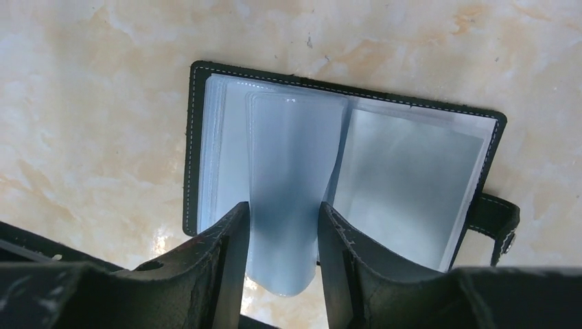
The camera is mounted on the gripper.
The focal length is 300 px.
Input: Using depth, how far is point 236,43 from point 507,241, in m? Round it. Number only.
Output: 0.17
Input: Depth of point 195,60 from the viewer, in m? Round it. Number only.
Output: 0.16
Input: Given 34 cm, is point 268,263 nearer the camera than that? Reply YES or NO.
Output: YES
